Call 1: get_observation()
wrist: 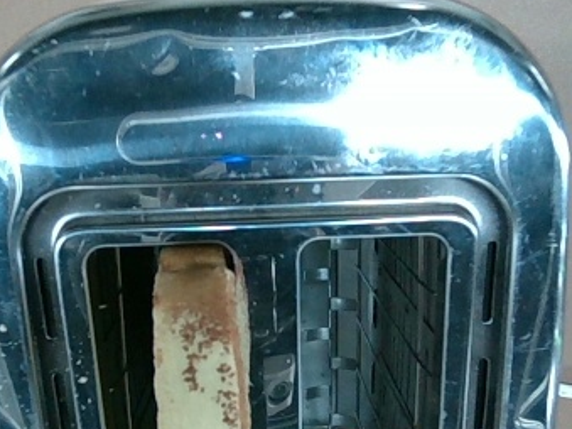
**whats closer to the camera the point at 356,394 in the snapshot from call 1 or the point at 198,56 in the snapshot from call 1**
The point at 198,56 in the snapshot from call 1

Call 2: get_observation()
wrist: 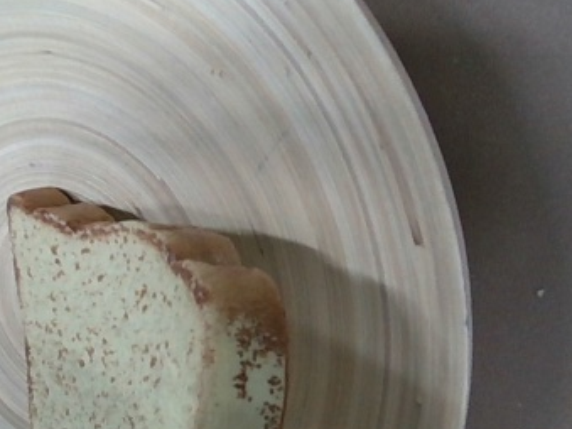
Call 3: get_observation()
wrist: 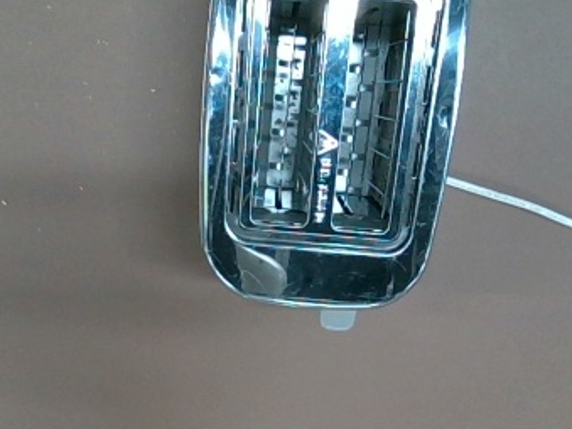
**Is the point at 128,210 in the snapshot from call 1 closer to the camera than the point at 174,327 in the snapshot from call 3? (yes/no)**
Yes

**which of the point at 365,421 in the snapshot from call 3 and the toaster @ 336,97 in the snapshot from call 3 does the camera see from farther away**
The point at 365,421 in the snapshot from call 3

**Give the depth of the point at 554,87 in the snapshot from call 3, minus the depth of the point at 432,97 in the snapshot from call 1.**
430 mm

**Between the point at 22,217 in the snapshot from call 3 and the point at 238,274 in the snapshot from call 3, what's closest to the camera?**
The point at 238,274 in the snapshot from call 3

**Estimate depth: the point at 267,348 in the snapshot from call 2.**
Approximately 129 mm

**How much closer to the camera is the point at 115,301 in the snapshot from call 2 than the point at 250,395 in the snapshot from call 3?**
466 mm

